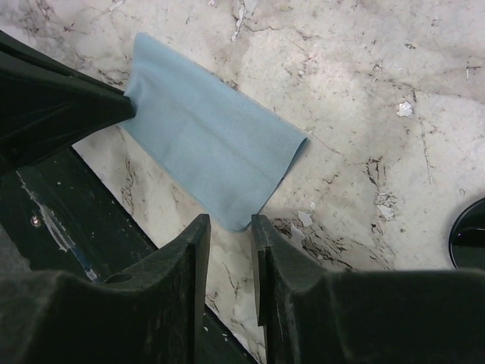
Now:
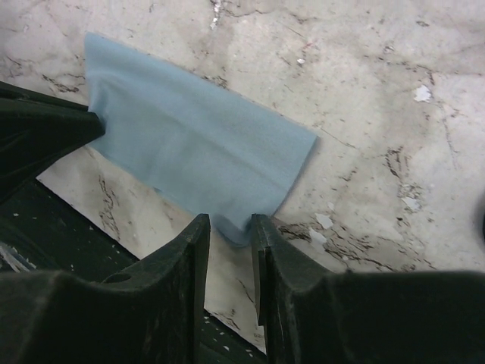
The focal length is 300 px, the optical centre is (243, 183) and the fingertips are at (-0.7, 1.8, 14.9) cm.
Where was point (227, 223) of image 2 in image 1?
[223, 209]
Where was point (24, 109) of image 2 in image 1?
[72, 84]
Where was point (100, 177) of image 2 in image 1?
[126, 158]
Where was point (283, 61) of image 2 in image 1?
[286, 71]
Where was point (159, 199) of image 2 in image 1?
[170, 182]
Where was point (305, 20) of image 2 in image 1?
[309, 38]
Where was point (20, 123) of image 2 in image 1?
[67, 95]
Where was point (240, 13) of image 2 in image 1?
[256, 28]
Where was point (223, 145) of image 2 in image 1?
[226, 139]
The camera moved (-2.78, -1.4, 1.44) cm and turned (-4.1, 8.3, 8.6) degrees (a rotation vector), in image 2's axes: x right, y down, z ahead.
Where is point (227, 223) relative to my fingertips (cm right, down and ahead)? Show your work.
Match in image 1: (223, 209)
Lens distortion: small
With the camera's turn undone = (223, 209) rotated by (4.1, -8.3, -8.6) degrees = (182, 194)
Shift in x = 182 - 227 = -45 px
Pixels from centre = 182 - 243 = -61 px
Depth = (focal length × move right - pixels from centre × move ahead) / shift = (300 × (-2.78) - (-61) × 1.44) / (-45) = (-834 - (-87.84)) / (-45) = -746.16 / (-45) = 16.6 cm
Right of the camera = (x - centre x) × depth / focal length = (227 - 243) × 16.6 / 300 = -0.9 cm
Down from the camera = (y - centre y) × depth / focal length = (223 - 183) × 16.6 / 300 = 2.2 cm
Offset = (right, down, depth) - fingertips = (-0.9, 2.2, 16.6) - (-0.7, 1.8, 14.9) = (-0.2, 0.4, 1.7) cm
If I closed now, would that point be between the fingertips? maybe
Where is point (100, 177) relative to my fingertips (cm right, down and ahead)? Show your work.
Match in image 1: (126, 158)
Lens distortion: small
With the camera's turn undone = (126, 158) rotated by (4.1, -8.3, -8.6) degrees = (67, 156)
Shift in x = 67 - 100 = -33 px
Pixels from centre = 67 - 243 = -176 px
Depth = (focal length × move right - pixels from centre × move ahead) / shift = (300 × (-2.78) - (-176) × 1.44) / (-33) = (-834 - (-253.44)) / (-33) = -580.56 / (-33) = 17.6 cm
Right of the camera = (x - centre x) × depth / focal length = (100 - 243) × 17.6 / 300 = -8.4 cm
Down from the camera = (y - centre y) × depth / focal length = (177 - 183) × 17.6 / 300 = -0.4 cm
Offset = (right, down, depth) - fingertips = (-8.4, -0.4, 17.6) - (-0.7, 1.8, 14.9) = (-7.7, -2.2, 2.7) cm
If I closed now, would that point be between the fingertips? no
